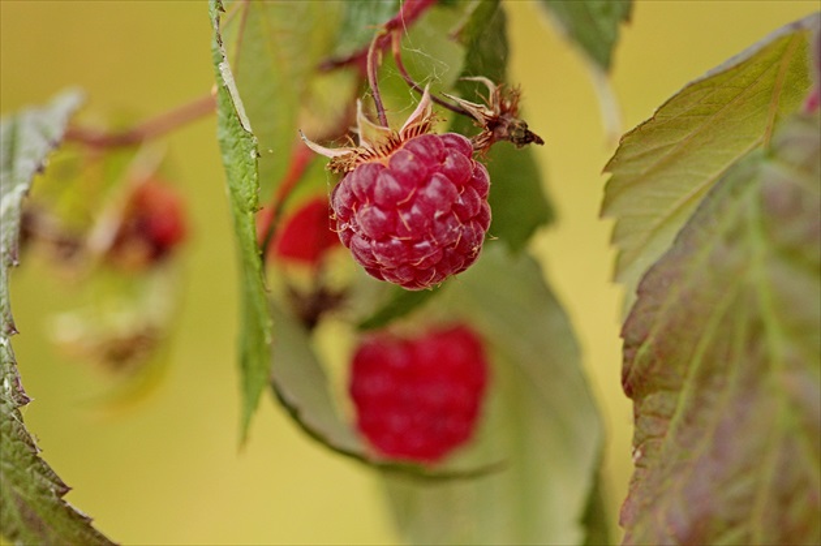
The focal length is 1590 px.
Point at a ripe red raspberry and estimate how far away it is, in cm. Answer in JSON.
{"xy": [409, 201], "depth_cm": 15.6}
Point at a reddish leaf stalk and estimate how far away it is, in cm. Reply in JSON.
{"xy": [145, 127], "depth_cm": 24.5}
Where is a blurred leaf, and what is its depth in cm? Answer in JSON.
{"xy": [323, 409], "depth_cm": 21.2}
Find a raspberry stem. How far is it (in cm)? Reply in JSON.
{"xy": [375, 78], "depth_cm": 16.2}
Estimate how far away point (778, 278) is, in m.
0.142
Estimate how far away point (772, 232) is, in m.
0.142
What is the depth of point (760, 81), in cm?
15.1
